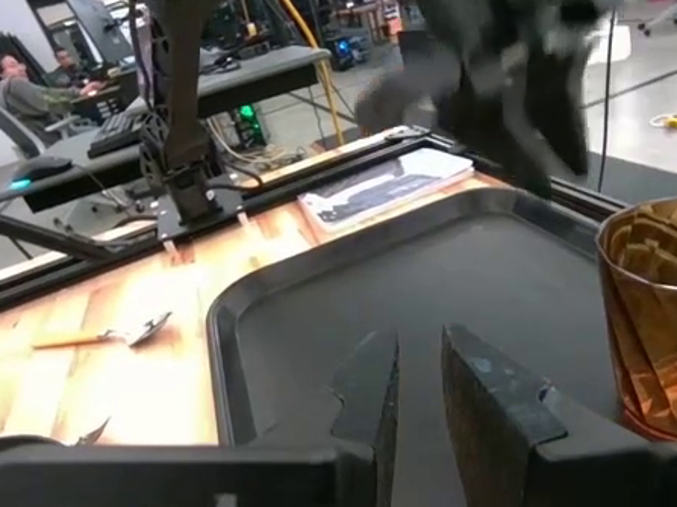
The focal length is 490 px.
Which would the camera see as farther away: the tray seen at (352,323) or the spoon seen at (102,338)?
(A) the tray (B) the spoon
(B)
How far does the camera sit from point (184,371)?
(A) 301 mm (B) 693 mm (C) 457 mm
(C)
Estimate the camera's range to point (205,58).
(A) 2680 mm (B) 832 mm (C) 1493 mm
(C)
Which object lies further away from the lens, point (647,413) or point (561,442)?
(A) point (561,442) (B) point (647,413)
(B)
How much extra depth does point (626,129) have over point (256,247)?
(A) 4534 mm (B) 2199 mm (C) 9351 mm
(B)
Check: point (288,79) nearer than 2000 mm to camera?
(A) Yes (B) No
(A)
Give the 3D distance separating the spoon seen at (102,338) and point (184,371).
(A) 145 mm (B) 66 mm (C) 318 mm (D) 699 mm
(A)
